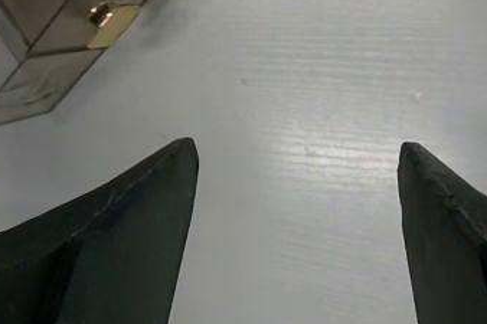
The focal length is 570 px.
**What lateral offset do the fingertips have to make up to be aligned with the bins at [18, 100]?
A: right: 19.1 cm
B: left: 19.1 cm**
B

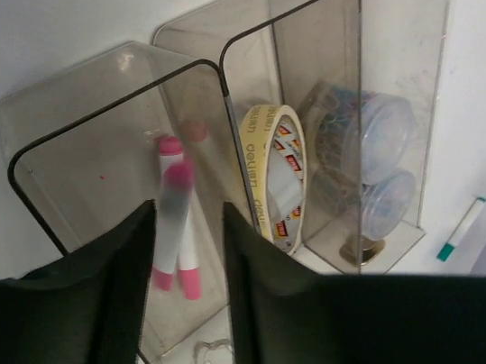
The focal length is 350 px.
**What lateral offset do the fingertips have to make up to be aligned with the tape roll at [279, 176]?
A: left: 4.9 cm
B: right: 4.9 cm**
B

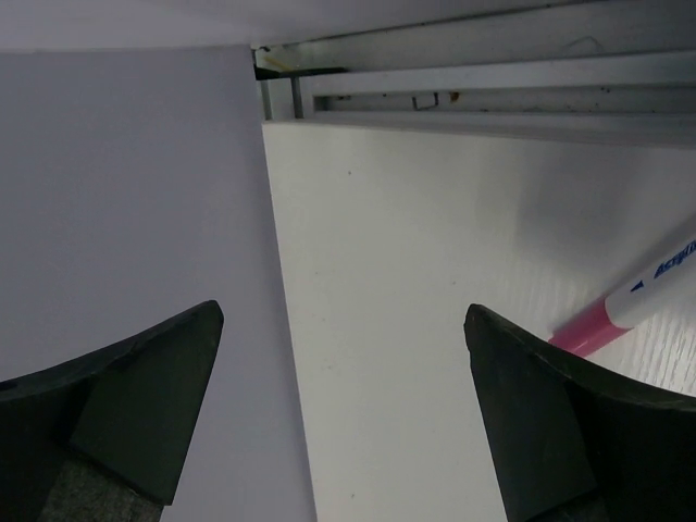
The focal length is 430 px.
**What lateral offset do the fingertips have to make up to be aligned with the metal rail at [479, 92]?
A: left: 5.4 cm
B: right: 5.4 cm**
B

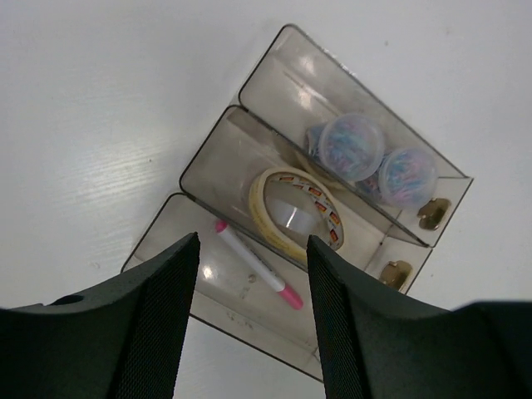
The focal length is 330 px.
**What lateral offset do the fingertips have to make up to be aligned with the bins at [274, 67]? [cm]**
right: 1.2 cm

